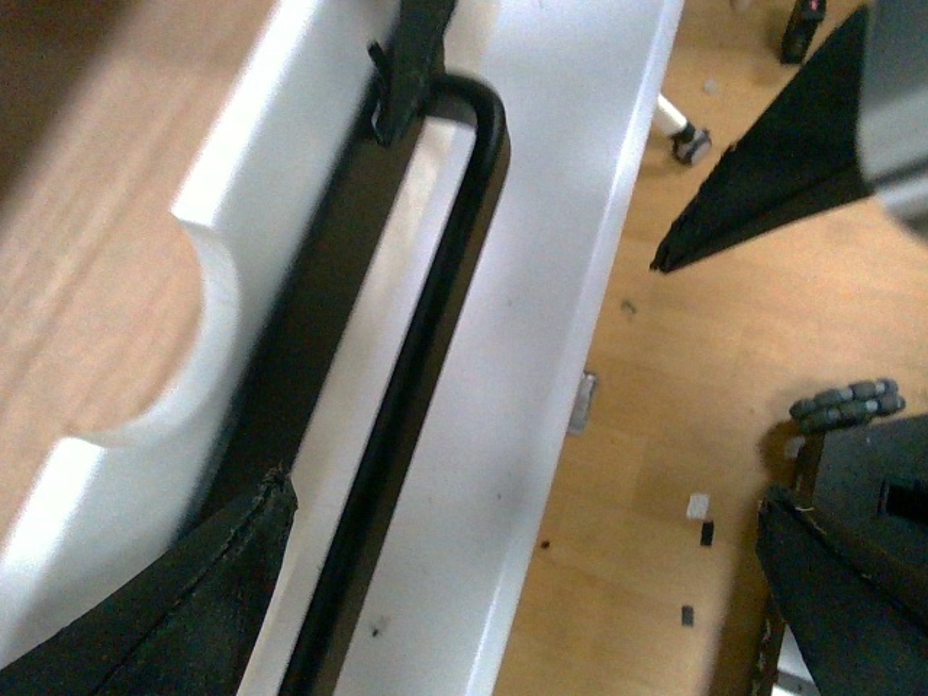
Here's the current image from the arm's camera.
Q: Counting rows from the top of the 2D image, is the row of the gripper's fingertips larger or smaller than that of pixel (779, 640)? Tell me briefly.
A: The row number is smaller for the gripper's fingertips.
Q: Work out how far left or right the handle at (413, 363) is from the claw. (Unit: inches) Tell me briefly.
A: From here, 0.8 inches left.
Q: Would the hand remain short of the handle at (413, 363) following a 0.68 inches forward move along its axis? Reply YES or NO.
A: YES
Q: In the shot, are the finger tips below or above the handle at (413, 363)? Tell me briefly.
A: In the shot, the finger tips are below the handle at (413, 363).
